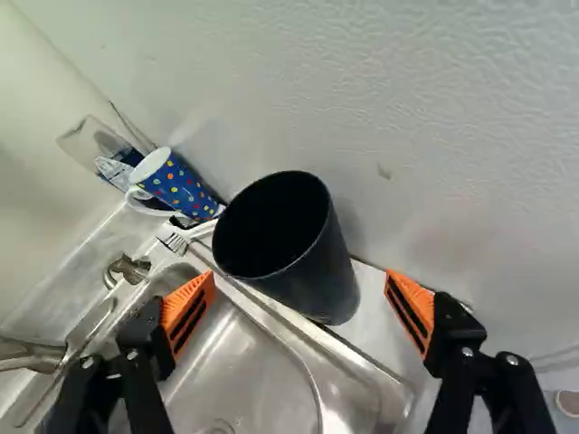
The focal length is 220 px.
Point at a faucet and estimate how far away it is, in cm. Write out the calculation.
Position in the image: (133, 270)
Edges: (103, 274), (151, 264)
Apparent size = sqrt((151 - 103)^2 + (274 - 264)^2) = 49 px
Actual size ≈ 9.1 cm
Depth = focal length * actual size / apparent size = 220 * 9.1 / 49 = 40.9 cm
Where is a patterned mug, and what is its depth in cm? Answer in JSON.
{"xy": [161, 174], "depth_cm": 35.8}
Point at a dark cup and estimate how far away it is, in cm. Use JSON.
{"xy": [278, 240], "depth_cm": 20.8}
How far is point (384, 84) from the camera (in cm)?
9.4
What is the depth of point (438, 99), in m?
0.086
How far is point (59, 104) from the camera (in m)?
0.361
